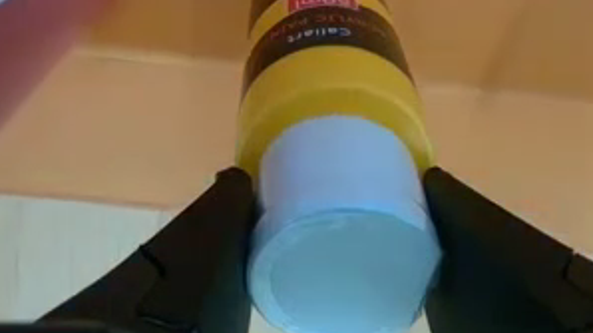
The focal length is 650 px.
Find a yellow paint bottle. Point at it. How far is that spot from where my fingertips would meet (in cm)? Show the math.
Where the fingertips would meet: at (332, 199), depth: about 11.0 cm
Yellow paint bottle: at (335, 156), depth: about 9.3 cm
Forward = object depth - fingertip depth = 9.3 - 11.0 = -1.7 cm
Right of the fingertips: about -0.1 cm
Down from the fingertips: about -0.9 cm
Total distance = sqrt(forward^2 + right^2 + down^2) = sqrt((-1.7)^2 + (-0.1)^2 + (-0.9)^2) = 1.9 cm
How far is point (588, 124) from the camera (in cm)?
19.8
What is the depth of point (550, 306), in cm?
6.3
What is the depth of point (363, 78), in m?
0.108
